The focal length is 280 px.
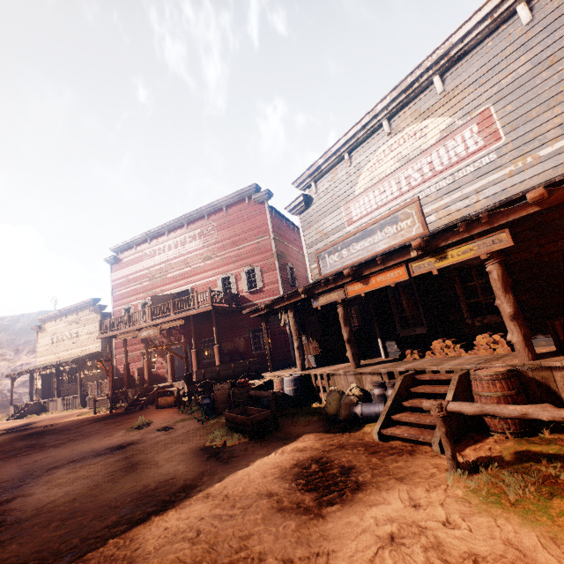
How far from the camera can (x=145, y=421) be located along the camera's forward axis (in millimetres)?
10773

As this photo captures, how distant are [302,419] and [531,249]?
671 centimetres

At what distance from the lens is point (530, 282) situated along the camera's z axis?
20.6 feet

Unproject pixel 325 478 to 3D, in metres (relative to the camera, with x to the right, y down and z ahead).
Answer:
(0.66, 2.97, 4.25)

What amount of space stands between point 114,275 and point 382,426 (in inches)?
1015

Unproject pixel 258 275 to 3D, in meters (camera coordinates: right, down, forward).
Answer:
(-1.52, -0.43, 18.41)

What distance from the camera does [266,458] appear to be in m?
5.41

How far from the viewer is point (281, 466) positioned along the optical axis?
4.94m

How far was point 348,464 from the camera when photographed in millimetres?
4586

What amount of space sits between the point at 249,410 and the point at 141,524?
4163mm

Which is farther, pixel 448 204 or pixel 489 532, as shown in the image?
pixel 448 204

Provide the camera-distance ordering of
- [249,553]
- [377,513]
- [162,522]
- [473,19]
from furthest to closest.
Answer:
[473,19] → [162,522] → [377,513] → [249,553]

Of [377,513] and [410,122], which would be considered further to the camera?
[410,122]

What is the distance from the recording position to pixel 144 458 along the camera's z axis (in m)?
6.71

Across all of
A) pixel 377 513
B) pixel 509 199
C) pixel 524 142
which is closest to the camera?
pixel 377 513

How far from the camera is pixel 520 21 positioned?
6355 mm

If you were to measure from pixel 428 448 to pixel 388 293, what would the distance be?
5170 mm

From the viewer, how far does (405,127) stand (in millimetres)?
8617

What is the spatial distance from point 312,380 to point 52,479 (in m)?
7.04

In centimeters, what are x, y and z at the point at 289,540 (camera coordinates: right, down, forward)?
(8, 280, 305)

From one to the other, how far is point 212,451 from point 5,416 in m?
31.1

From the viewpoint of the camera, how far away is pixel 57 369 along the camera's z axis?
23344 mm

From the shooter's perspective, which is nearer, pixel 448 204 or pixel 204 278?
pixel 448 204
